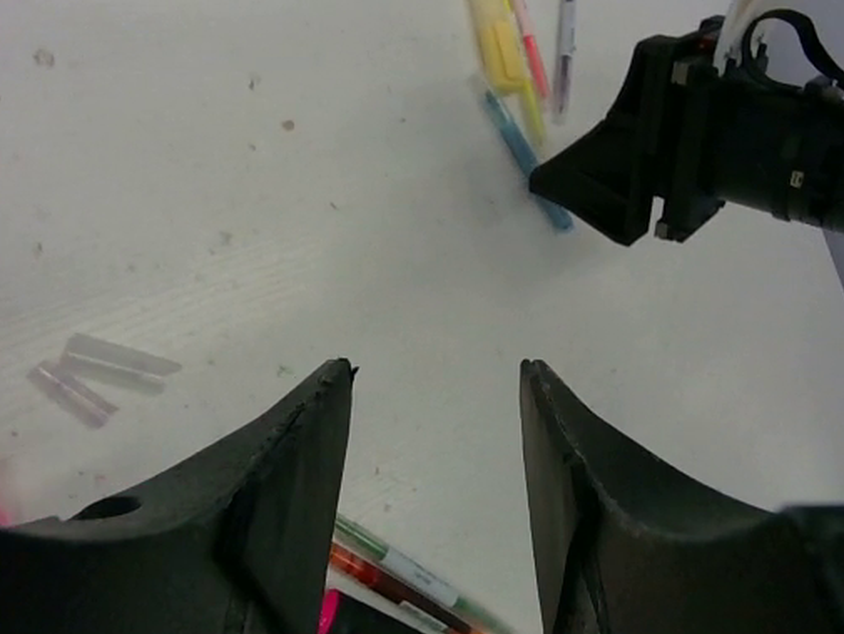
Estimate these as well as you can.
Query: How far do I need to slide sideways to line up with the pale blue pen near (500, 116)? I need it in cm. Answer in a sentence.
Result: I need to move sideways to line up with the pale blue pen near (500, 116), and the move is 2.3 cm right.
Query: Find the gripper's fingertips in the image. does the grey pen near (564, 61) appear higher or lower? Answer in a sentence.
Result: The grey pen near (564, 61) is higher in the image.
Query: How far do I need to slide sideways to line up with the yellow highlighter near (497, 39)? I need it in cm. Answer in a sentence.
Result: I need to move sideways to line up with the yellow highlighter near (497, 39), and the move is 2.2 cm right.
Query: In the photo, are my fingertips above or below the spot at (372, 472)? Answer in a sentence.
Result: In the photo, the fingertips are above the spot at (372, 472).
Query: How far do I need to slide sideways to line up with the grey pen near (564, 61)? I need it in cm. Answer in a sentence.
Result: I need to move sideways to line up with the grey pen near (564, 61), and the move is 7.2 cm right.
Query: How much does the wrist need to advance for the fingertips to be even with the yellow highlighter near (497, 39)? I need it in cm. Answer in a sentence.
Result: The along-axis distance from the fingertips to the yellow highlighter near (497, 39) works out to 31.5 cm.
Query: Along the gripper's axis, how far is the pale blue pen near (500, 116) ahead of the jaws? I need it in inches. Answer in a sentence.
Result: Only counting the approach direction, the pale blue pen near (500, 116) is forward of the fingertip plane by 10.7 in.
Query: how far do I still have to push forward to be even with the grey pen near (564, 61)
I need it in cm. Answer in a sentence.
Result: Ignoring sideways offset, the grey pen near (564, 61) is ahead of the fingertips along the gripper's axis by 34.7 cm.
